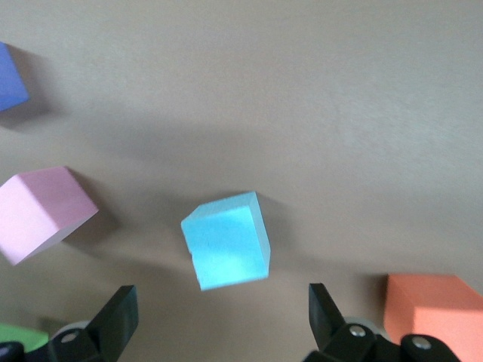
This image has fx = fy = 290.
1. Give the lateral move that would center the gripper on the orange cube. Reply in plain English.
Maybe 6.6 inches right.
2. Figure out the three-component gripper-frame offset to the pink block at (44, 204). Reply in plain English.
6.5 inches left, 1.1 inches up and 3.9 inches forward, gripper frame.
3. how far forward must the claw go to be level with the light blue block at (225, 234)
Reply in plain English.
Approximately 2.6 inches.
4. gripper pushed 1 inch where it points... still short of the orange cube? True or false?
true
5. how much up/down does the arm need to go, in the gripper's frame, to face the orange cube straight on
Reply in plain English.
I'd say 1.8 inches down.
